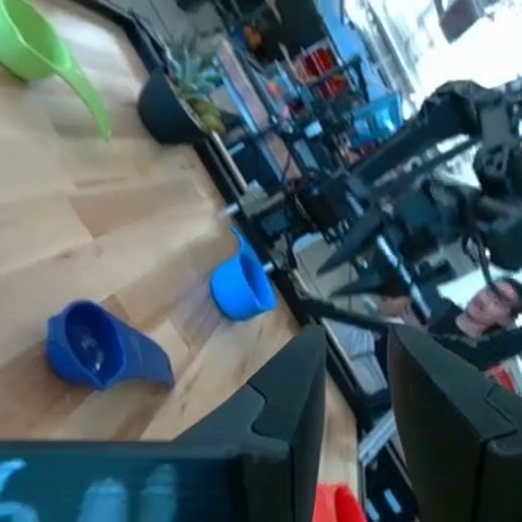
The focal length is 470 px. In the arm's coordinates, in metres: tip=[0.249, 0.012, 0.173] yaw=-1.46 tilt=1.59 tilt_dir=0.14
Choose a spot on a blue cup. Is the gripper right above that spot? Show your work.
Blue cup: pixel (102, 354)
Where the gripper would land: left of the picture
Error right in the picture ≈ 0.009 m
Error up in the picture ≈ 0.170 m
Picture right, in the arm's axes = (cos(yaw), sin(yaw)) = (cos(-1.46), sin(-1.46)) = (0.111, -0.994)
Picture up, in the arm's axes = (-sin(yaw), cos(yaw)) = (0.994, 0.111)
Move = error right × picture right + error up × picture up = 0.009 × (0.111, -0.994) + 0.170 × (0.994, 0.111) = (0.170, 0.010) m
Goal = tip + move = (0.249, 0.012) + (0.170, 0.010) = (0.419, 0.022) m
Distance to move = √(0.170² + 0.010²) = 0.170 m
Lined up (within 0.02 m)? 0.170 ≥ 0.02, so no
